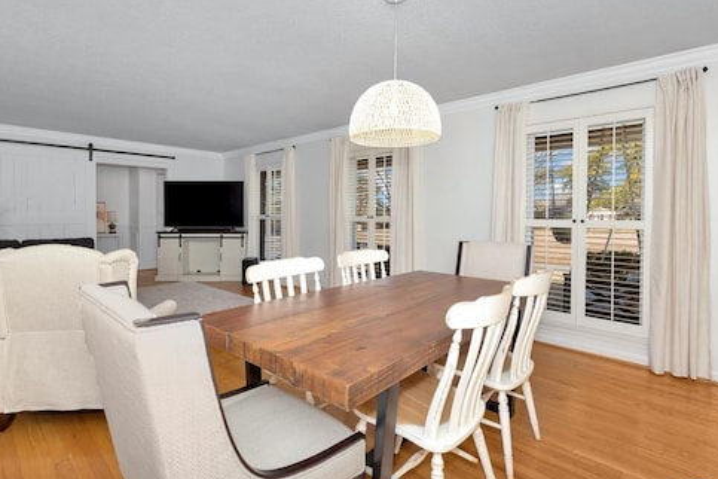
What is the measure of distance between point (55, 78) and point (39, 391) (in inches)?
104

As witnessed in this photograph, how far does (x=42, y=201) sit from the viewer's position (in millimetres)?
5357

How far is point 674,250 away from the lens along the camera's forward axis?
2715mm

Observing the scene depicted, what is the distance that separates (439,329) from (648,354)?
2.44m

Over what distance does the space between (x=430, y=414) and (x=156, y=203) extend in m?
7.54

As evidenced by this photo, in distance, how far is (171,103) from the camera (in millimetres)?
3911

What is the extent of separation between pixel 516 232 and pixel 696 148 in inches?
53.7

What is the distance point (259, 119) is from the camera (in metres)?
4.61

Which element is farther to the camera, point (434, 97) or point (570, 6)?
point (434, 97)

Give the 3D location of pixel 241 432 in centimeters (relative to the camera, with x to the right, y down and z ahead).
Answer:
(-37, 60, 121)

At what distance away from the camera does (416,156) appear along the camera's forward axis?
4131mm

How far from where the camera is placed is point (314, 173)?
5.46m

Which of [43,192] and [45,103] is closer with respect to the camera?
[45,103]

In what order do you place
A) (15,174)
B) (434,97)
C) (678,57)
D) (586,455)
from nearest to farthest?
1. (586,455)
2. (678,57)
3. (434,97)
4. (15,174)

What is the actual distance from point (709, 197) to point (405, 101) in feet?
7.91

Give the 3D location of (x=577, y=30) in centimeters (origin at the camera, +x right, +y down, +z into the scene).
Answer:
(139, -133, 231)

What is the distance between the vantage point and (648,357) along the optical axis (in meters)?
2.91

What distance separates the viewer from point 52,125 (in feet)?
16.2

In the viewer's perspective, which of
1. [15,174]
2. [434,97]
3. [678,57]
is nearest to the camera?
[678,57]

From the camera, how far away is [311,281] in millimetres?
5900

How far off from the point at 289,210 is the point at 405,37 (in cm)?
370

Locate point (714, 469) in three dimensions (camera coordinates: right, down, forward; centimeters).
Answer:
(165, 106, 182)

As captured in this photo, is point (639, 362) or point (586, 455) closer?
point (586, 455)
